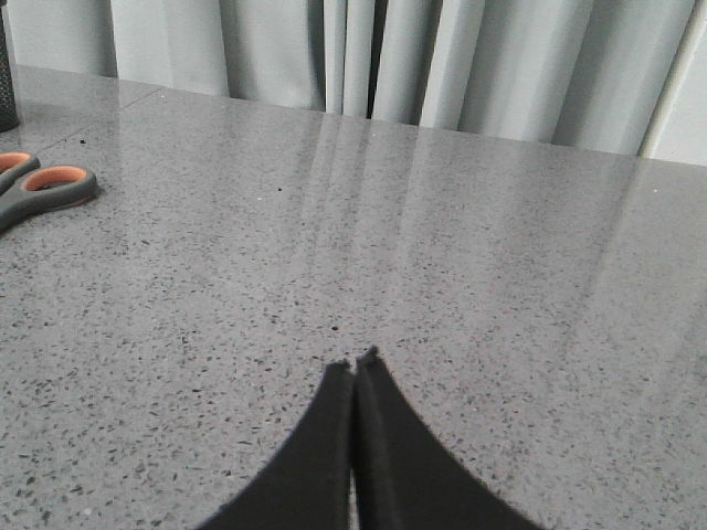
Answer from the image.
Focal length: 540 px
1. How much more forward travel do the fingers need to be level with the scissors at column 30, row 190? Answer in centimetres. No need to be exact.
23 cm forward.
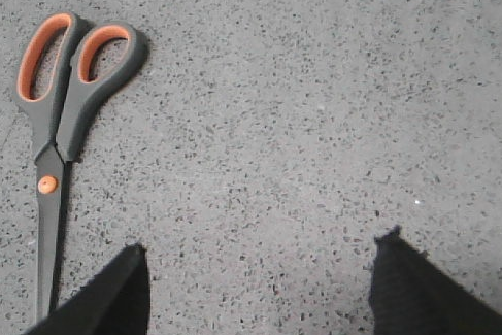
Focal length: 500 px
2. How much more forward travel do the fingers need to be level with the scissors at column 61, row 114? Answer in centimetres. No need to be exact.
18 cm forward.
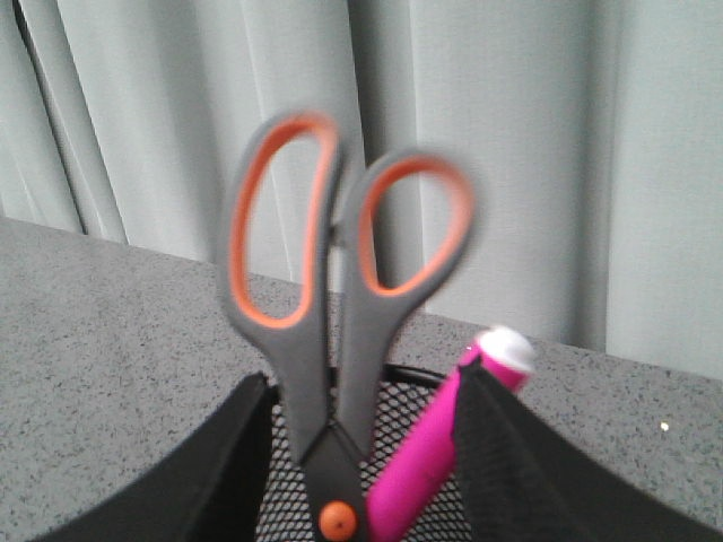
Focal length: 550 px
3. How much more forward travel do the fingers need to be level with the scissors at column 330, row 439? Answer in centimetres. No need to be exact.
3 cm forward.
